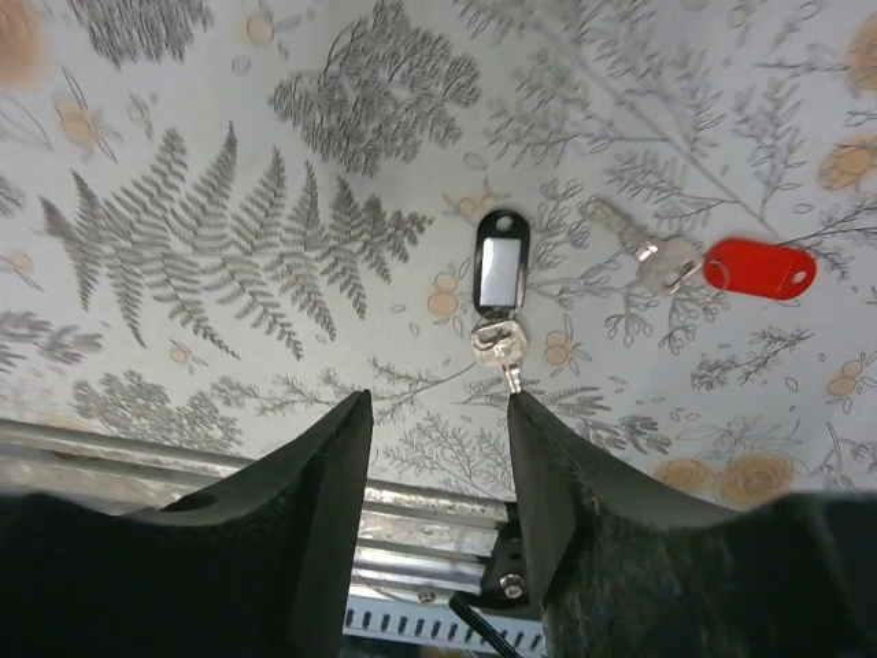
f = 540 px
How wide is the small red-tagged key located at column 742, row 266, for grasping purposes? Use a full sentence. In reality, the small red-tagged key located at column 742, row 266 is 2.2 cm wide.
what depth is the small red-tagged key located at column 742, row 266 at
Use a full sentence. Relative to the camera, the small red-tagged key located at column 742, row 266 sits at a depth of 22.1 cm.
